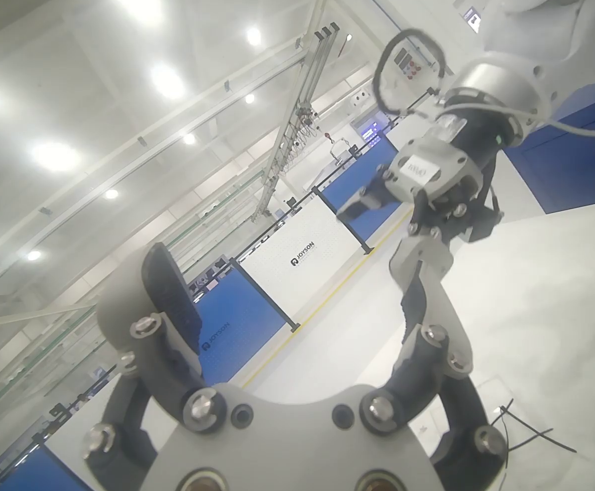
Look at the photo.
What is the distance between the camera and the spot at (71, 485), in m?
2.22
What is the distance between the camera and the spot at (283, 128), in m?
5.55
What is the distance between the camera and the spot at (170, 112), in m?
4.21
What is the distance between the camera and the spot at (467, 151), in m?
0.19
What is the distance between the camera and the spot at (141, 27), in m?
3.30
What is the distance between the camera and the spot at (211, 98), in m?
4.38
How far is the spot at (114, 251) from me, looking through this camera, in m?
4.92
